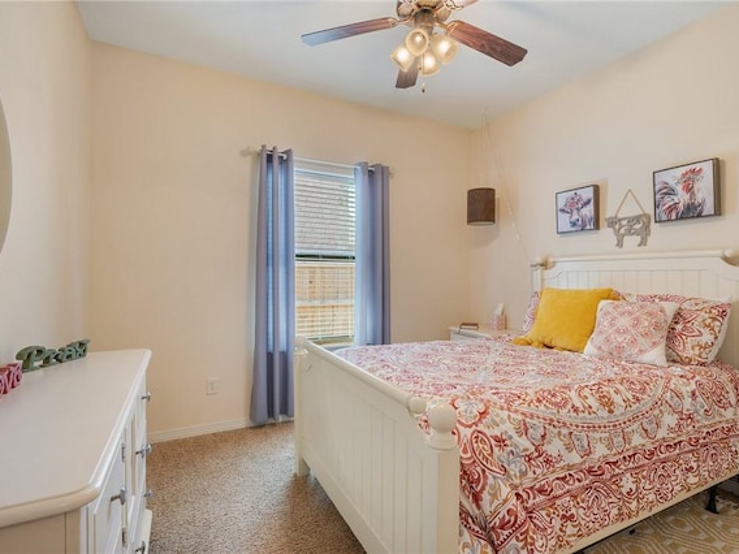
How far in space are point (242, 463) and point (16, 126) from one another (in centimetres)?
202

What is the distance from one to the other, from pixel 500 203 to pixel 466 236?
21.2 inches

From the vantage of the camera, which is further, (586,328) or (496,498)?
(586,328)

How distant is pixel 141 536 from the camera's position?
4.90 ft

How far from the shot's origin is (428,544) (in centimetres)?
108

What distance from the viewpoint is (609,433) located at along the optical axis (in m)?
1.40

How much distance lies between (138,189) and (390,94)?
6.79 feet

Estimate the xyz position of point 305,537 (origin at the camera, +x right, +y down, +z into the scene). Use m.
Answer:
(-0.28, 1.17, 1.75)

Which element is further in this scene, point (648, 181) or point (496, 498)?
point (648, 181)

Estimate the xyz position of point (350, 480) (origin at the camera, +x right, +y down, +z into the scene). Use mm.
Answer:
(-80, 893, 1704)

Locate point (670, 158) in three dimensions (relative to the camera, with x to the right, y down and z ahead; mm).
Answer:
(1892, -747, 2340)

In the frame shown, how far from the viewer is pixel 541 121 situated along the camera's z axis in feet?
10.5

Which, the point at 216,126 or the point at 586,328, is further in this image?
the point at 216,126

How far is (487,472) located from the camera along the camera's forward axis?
1.13 metres

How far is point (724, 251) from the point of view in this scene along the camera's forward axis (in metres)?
2.02

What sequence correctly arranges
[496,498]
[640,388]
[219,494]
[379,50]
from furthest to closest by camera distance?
[379,50] → [219,494] → [640,388] → [496,498]

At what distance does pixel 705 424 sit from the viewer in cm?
165

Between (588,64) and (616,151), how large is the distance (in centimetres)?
67

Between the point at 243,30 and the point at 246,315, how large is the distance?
6.39 feet

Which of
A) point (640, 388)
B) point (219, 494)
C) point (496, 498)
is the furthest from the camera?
point (219, 494)

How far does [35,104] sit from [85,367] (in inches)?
42.4

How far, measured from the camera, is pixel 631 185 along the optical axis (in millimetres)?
2549

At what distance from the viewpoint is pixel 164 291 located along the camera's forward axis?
9.28 feet
